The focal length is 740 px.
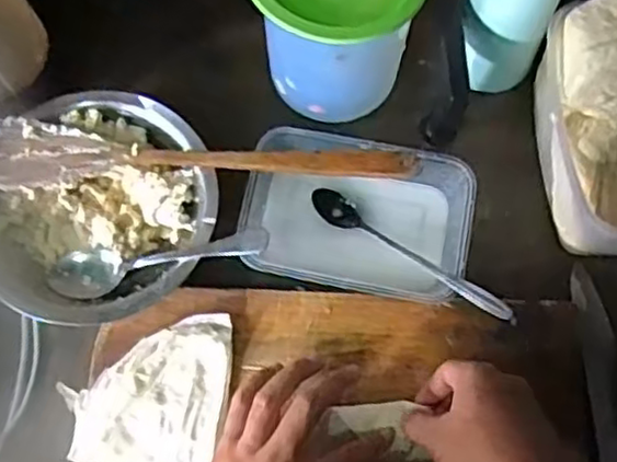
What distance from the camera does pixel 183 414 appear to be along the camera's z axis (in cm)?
53.1

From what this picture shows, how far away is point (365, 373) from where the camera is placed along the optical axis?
544mm

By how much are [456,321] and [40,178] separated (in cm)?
33.2

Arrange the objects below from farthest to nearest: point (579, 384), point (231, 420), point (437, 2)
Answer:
point (437, 2)
point (579, 384)
point (231, 420)

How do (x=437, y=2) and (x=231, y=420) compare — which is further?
(x=437, y=2)

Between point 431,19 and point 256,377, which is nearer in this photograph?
point 256,377

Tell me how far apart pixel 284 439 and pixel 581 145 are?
0.290 meters

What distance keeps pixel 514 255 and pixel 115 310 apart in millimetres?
323

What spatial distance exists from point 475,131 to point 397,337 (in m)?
0.199

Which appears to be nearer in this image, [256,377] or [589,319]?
[256,377]

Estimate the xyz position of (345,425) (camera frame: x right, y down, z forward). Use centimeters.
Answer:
(2.6, 13.9, 52.8)

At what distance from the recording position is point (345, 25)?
0.485 metres

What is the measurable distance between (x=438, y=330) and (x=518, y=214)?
0.451 feet

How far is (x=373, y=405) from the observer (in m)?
0.537

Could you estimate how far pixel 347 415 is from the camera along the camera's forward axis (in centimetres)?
53.1

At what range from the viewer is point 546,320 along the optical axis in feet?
1.816

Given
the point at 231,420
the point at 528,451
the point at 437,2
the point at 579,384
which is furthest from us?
the point at 437,2

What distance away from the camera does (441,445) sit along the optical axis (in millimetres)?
459

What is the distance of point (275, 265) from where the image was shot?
557 mm

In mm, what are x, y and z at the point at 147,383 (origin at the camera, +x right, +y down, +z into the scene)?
(-118, 112, 536)

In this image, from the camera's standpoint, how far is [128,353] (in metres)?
0.543

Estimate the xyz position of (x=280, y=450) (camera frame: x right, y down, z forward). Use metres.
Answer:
(-0.018, 0.139, 0.468)

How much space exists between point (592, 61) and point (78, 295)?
0.406 meters
